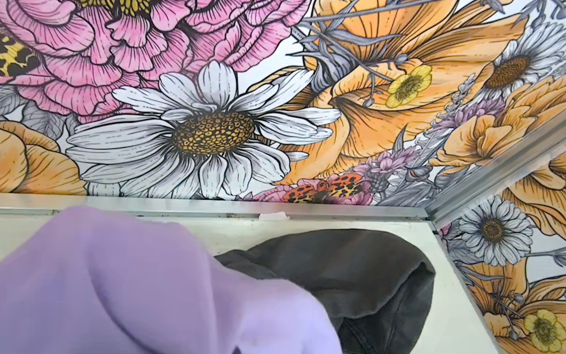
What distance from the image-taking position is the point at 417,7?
397 mm

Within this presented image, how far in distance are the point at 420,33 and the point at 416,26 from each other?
0.013 m

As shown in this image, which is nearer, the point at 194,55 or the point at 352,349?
the point at 194,55

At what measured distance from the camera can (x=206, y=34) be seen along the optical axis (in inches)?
13.17

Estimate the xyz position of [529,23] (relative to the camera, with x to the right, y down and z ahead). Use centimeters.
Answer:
(27.9, -16.7, 47.4)

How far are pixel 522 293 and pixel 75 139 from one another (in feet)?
2.549

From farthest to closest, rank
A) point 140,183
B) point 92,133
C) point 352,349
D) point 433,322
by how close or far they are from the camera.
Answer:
point 433,322
point 140,183
point 352,349
point 92,133

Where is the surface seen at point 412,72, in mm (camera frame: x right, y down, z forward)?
(153, -121, 476)

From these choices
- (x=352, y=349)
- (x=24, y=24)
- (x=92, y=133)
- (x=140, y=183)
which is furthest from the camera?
(x=140, y=183)

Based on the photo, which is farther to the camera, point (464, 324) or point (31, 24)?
point (464, 324)

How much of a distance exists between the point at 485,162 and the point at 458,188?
0.072 meters

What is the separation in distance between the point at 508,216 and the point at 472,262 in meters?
0.111

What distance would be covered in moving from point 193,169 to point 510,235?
1.977 ft

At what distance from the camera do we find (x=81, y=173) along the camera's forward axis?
16.76 inches

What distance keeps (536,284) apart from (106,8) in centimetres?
78.4

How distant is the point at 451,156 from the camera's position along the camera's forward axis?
69.2 centimetres

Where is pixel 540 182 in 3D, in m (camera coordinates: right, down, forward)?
(0.432, 0.008, 0.717)

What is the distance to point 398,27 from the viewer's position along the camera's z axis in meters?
0.410

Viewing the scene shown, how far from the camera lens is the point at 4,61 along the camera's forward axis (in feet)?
0.926

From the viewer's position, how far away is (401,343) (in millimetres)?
430

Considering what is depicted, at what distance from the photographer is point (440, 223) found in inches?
33.36

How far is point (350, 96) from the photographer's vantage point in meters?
0.473

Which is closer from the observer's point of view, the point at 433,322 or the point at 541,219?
the point at 433,322
